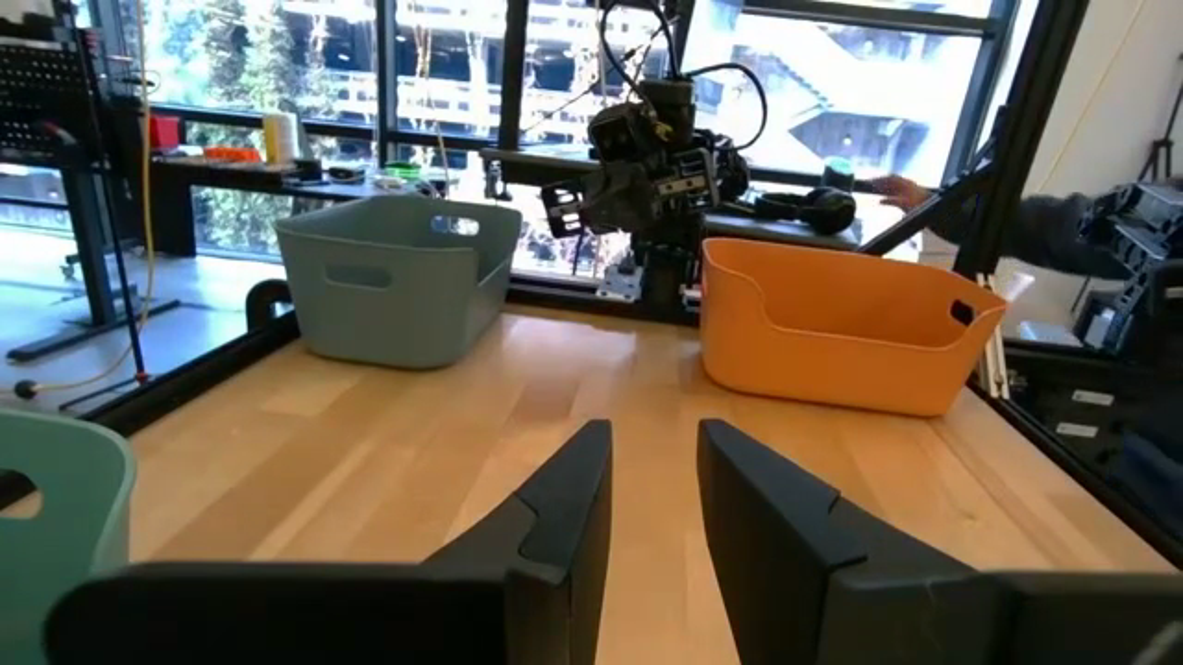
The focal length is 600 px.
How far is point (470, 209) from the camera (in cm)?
74.7
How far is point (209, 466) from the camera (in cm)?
38.4
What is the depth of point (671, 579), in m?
0.33
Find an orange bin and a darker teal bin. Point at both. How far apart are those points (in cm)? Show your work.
Orange bin: at (799, 338), depth ≈ 54.3 cm
Darker teal bin: at (396, 259), depth ≈ 49.8 cm
Gap across the image ≈ 35.7 cm
Depth gap = 54.3 - 49.8 = 4.5 cm
Distance = sqrt(gap across the image^2 + depth gap^2) = sqrt(35.7^2 + 4.5^2) = 36.0 cm
